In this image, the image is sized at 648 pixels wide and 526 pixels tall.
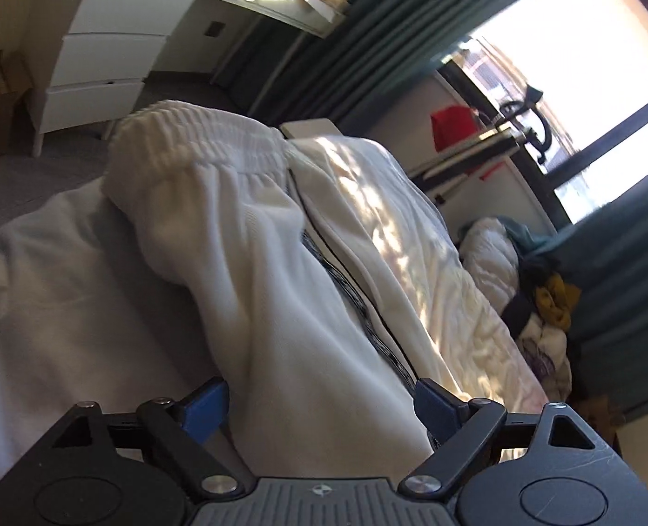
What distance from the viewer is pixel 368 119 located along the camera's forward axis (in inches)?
62.92

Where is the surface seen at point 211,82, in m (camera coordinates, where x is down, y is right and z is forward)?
(-1.055, -0.636, 1.721)

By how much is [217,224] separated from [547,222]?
1.711 metres

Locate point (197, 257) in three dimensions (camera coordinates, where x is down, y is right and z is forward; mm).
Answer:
(-3, -58, 152)

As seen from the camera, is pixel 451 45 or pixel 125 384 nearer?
pixel 125 384

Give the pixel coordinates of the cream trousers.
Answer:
(272, 274)

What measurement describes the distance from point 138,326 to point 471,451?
0.169 meters

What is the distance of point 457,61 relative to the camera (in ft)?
4.703

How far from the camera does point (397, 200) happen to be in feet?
1.814

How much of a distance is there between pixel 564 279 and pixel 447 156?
31.83 inches

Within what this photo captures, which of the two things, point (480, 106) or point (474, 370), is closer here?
point (474, 370)

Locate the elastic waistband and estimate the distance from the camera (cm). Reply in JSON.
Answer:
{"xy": [198, 139], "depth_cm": 17.0}

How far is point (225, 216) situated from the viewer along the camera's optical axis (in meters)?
0.169

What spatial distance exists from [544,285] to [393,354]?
121.7cm

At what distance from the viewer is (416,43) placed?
4.321 feet

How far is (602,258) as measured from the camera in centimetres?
122.7

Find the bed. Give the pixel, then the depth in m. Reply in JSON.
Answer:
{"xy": [412, 236], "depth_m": 0.519}

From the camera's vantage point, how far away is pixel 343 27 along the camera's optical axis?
1.415m

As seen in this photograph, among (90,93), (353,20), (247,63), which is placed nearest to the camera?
(90,93)

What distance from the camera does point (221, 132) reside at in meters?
0.190
